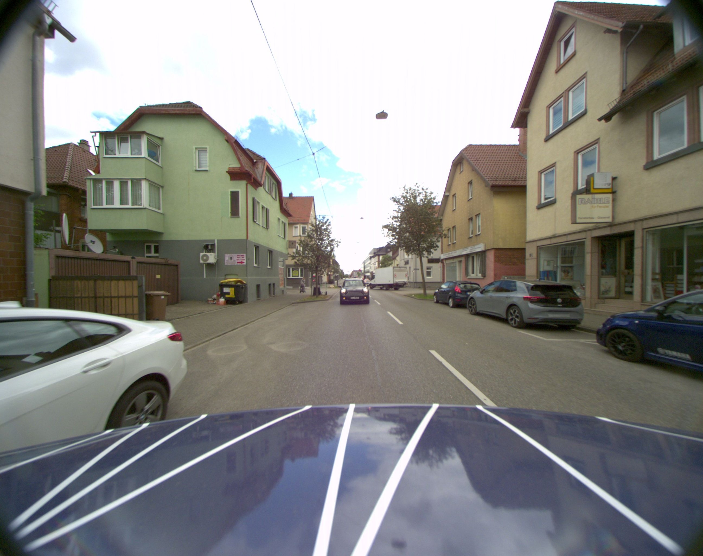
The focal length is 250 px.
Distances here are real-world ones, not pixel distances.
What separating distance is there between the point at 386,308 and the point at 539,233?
8.47m

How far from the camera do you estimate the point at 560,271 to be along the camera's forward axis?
39.0 ft

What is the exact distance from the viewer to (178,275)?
44.6 ft

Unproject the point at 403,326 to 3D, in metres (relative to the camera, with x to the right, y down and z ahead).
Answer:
(1.70, 1.54, 8.30)

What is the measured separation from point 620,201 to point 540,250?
3.98 meters

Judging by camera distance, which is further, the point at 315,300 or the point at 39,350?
the point at 315,300

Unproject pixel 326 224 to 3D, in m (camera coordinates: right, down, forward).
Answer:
(-2.06, -4.39, 19.25)

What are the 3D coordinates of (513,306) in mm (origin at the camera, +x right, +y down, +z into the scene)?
(5060, 795, 7788)

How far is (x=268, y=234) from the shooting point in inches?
754

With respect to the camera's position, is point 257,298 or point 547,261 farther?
point 257,298

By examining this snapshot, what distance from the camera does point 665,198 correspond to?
24.1 feet

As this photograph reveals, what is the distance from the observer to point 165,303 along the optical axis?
28.2 ft

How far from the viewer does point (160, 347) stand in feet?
9.05

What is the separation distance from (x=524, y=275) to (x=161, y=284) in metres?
21.3

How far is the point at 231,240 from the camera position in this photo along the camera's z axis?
15.1 meters

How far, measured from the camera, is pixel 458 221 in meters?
21.6

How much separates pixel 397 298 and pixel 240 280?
37.0ft

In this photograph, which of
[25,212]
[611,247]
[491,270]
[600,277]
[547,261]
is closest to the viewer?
[25,212]

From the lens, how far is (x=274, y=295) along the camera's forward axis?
814 inches

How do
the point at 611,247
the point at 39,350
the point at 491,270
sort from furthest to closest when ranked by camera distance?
the point at 491,270
the point at 611,247
the point at 39,350

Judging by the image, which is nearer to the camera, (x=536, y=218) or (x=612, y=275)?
(x=612, y=275)

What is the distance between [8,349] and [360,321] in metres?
8.22

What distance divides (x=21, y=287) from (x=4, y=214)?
1386 mm
